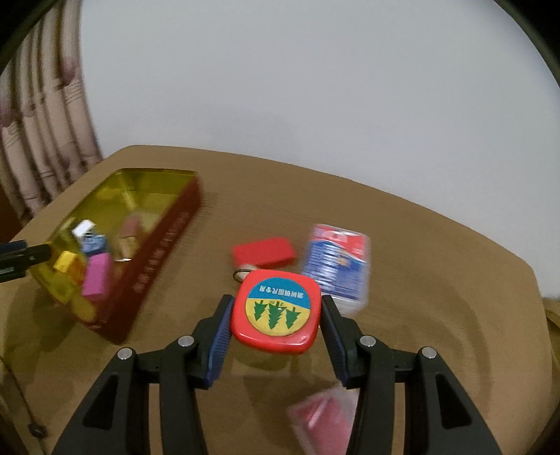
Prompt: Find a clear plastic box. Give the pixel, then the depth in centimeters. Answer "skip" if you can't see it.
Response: skip

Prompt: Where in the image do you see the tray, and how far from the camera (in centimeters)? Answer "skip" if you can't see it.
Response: [161, 242], 22.7cm

